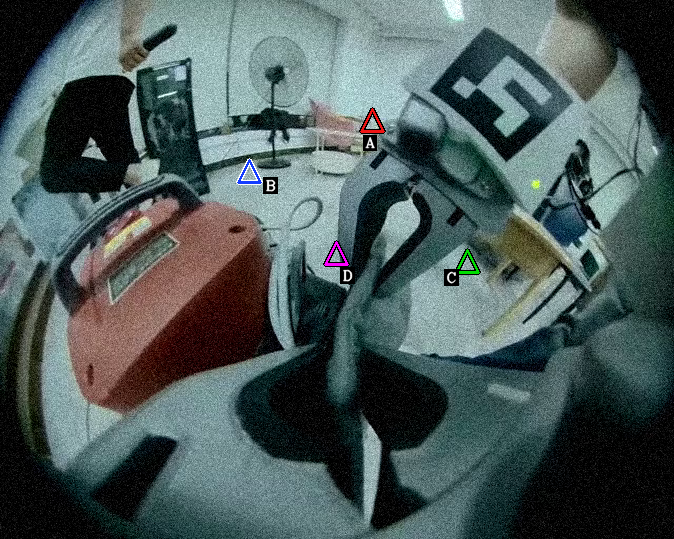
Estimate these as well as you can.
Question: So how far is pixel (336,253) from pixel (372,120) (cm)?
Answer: approximately 352.6 cm

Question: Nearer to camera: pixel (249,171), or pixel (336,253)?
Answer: pixel (336,253)

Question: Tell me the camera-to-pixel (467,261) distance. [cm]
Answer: approximately 88.6 cm

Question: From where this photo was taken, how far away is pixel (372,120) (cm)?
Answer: approximately 257.8 cm

